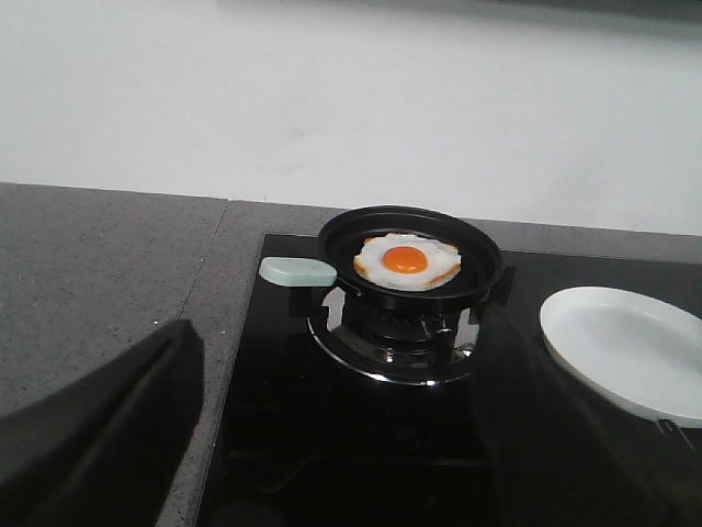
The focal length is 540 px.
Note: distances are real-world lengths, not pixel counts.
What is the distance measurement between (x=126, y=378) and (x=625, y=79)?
748 mm

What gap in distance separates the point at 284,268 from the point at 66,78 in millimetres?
473

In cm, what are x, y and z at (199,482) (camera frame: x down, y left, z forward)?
(15.9, 10.0, 35.4)

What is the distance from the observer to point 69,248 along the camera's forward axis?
1.957 ft

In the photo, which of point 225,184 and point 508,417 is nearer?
point 508,417

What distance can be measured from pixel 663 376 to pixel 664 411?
72 millimetres

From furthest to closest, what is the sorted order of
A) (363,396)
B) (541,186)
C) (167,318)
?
(541,186) > (167,318) > (363,396)

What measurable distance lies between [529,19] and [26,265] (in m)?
0.626

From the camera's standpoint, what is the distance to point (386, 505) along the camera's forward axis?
1.140 feet

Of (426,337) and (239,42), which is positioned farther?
(239,42)

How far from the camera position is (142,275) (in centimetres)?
56.5

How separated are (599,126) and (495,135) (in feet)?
0.447

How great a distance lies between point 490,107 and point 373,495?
0.510 metres

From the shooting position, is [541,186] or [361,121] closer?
[361,121]

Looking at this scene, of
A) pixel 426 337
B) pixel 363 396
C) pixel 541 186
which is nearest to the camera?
pixel 363 396

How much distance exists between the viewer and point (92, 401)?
0.248ft

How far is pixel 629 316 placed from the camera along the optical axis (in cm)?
56.1

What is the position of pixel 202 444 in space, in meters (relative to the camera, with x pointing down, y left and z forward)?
(0.144, 0.105, 0.380)

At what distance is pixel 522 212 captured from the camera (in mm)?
771

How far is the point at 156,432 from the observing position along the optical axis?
8.8 cm

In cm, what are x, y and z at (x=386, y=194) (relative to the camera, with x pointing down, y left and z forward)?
(-6.2, -4.9, 75.3)

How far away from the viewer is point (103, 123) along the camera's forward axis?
693 mm

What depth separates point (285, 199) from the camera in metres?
0.752
